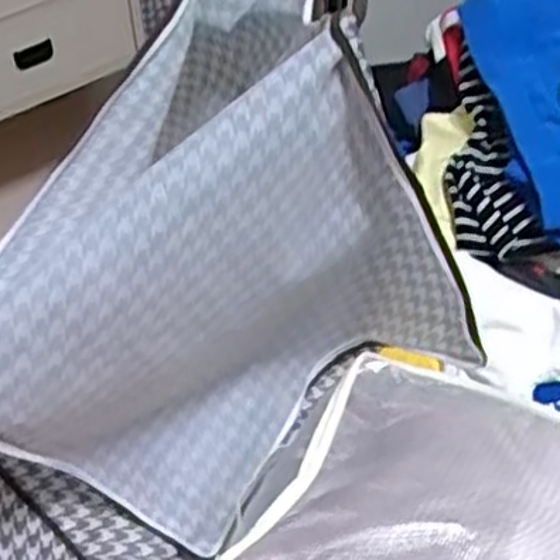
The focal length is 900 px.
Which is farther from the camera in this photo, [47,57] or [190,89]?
[47,57]

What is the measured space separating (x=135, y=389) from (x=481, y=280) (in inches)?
17.47

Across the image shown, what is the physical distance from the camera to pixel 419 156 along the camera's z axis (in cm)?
115.4

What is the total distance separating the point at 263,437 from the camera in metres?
0.979

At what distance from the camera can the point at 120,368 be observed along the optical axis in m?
0.774

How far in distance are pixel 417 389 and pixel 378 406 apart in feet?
0.137

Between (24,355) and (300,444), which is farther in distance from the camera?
(300,444)

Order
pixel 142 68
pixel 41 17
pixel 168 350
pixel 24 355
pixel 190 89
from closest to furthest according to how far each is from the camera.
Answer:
pixel 24 355 < pixel 168 350 < pixel 142 68 < pixel 190 89 < pixel 41 17

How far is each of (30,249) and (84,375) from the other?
0.153 m

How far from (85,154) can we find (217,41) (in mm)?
279

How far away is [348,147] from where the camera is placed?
81.3 cm

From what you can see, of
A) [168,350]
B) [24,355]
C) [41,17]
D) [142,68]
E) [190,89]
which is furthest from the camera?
[41,17]

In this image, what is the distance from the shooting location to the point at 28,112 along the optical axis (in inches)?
67.12

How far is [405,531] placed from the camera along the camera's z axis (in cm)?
73.3

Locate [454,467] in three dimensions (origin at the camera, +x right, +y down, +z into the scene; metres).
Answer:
(0.150, 0.162, 0.781)

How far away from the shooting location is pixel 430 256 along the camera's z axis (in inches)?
35.43

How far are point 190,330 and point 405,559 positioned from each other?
0.882 feet

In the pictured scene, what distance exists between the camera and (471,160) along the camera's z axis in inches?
44.81

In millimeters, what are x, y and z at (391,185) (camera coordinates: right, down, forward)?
(103, -87, 880)

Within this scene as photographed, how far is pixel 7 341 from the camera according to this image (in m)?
0.694

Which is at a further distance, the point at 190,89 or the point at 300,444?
the point at 190,89

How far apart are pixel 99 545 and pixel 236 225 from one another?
37.4cm

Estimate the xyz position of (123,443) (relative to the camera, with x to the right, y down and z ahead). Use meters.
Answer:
(-0.161, 0.168, 0.911)
